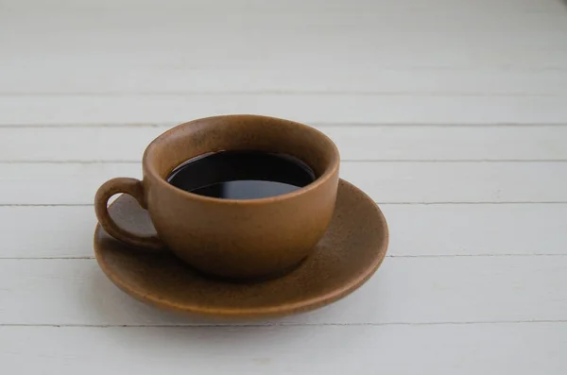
Need the brown ceramic cup's length. Give it in centimetres. Leave out the unit. -> 11.6
Need the black coffee's length. Give it in centimetres. Leave out the unit. -> 7.5
Need the brown saucer's length. Give it in centimetres. Leave out the unit. -> 13.4
Need the cup rim @ <253, 201>'s length. Give it in centimetres. Leave out the unit. -> 9.5
I'm about to grab the coffee cup handle. How wide is it? Give it in centimetres. Leave out the unit. -> 2.4
